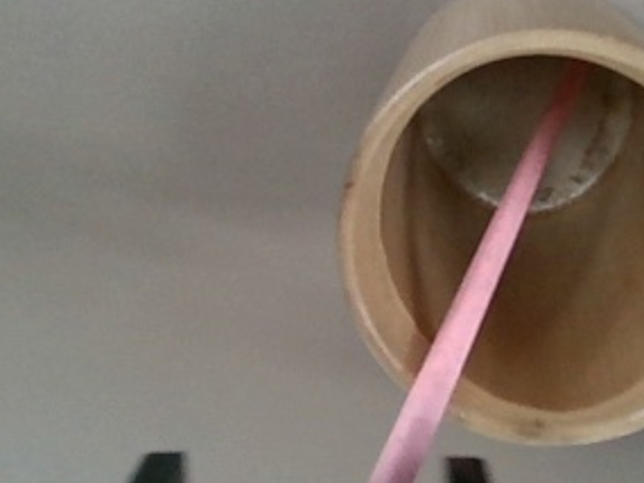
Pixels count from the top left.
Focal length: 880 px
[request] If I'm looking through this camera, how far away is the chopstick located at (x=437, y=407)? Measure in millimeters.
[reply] 167 mm.
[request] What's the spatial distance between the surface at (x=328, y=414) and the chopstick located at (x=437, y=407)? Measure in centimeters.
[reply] 16.9 cm.
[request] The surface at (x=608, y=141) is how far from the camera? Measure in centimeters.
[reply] 26.5 cm.
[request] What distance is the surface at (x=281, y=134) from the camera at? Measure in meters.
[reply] 0.294 m.
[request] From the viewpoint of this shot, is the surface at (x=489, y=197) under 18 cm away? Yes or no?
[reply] No.
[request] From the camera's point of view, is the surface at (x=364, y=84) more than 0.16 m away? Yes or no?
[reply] Yes.
